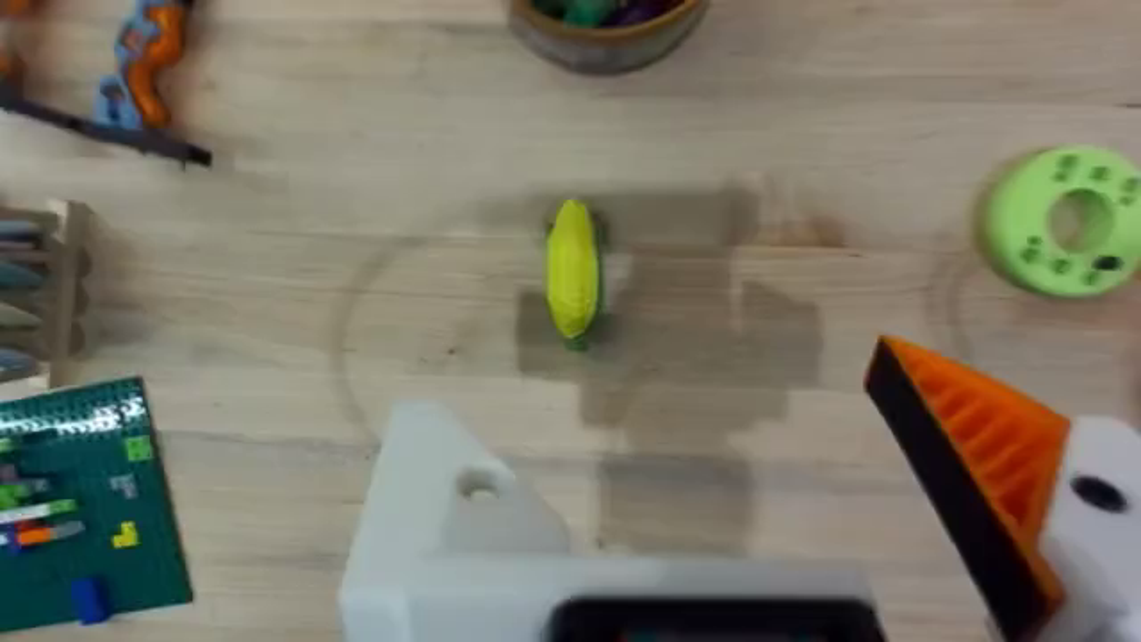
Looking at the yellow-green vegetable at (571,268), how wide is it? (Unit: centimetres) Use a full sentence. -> The width across the yellow-green vegetable at (571,268) works out to 3.5 centimetres.
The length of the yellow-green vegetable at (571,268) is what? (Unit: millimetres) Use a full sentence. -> The real-world length of the yellow-green vegetable at (571,268) comes to approximately 91 millimetres.
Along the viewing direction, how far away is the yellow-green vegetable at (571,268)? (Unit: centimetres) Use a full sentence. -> The depth of the yellow-green vegetable at (571,268) is 39.2 centimetres.
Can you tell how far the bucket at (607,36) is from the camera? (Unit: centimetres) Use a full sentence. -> The distance between the lens and the bucket at (607,36) is 31.8 centimetres.
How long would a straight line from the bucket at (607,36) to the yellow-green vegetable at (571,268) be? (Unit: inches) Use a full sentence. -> The 3D distance between the bucket at (607,36) and the yellow-green vegetable at (571,268) comes to 5.2 inches.
